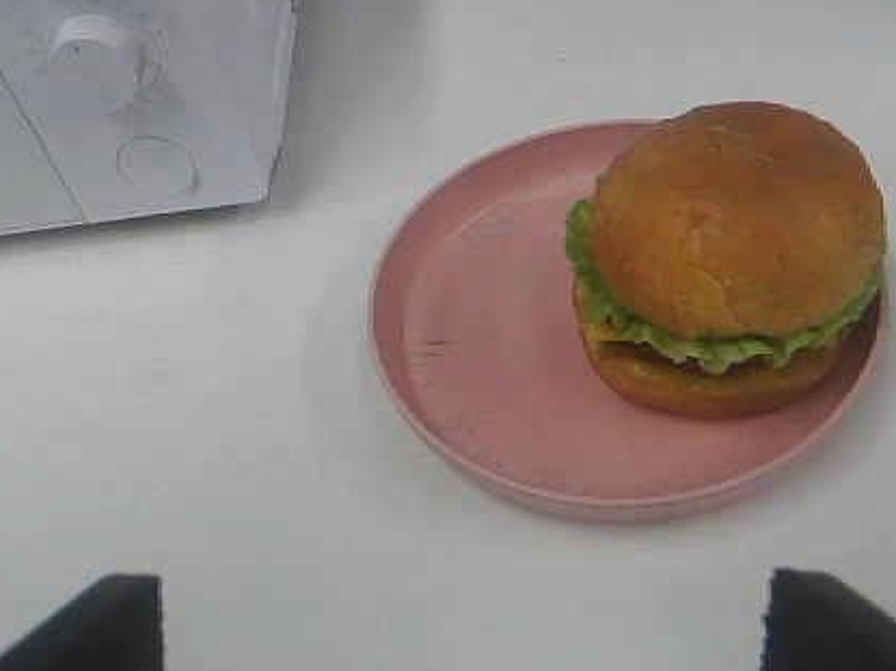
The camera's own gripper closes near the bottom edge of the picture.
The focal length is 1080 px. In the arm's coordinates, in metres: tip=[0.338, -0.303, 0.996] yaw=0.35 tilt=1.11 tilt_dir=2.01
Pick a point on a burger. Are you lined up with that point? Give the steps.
Burger: pixel (732, 249)
Going straight down, the gripper lands: below the picture
Offset right in the picture ≈ 0.072 m
Offset up in the picture ≈ 0.208 m
Picture right, in the arm's axes = (cos(yaw), sin(yaw)) = (cos(0.35), sin(0.35)) = (0.939, 0.343)
Picture up, in the arm's axes = (-sin(yaw), cos(yaw)) = (-0.343, 0.939)
Move = offset right × picture right + offset up × picture up = 0.072 × (0.939, 0.343) + 0.208 × (-0.343, 0.939) = (-0.004, 0.220) m
Goal = tip + move = (0.338, -0.303) + (-0.004, 0.220) = (0.334, -0.083) m
Distance to move = √((-0.004)² + 0.220²) = 0.220 m
Lined up (within 0.02 m)? 0.220 ≥ 0.02, so no
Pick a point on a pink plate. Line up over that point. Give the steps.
Pink plate: pixel (484, 354)
Going straight down, the gripper lands: below the picture
Offset right in the picture ≈ -0.020 m
Offset up in the picture ≈ 0.252 m
Picture right, in the arm's axes = (cos(yaw), sin(yaw)) = (cos(0.35), sin(0.35)) = (0.939, 0.343)
Picture up, in the arm's axes = (-sin(yaw), cos(yaw)) = (-0.343, 0.939)
Move = offset right × picture right + offset up × picture up = -0.020 × (0.939, 0.343) + 0.252 × (-0.343, 0.939) = (-0.105, 0.230) m
Goal = tip + move = (0.338, -0.303) + (-0.105, 0.230) = (0.233, -0.073) m
Distance to move = √((-0.105)² + 0.230²) = 0.253 m
Lined up before the move (within 0.02 m)? 0.253 ≥ 0.02, so no
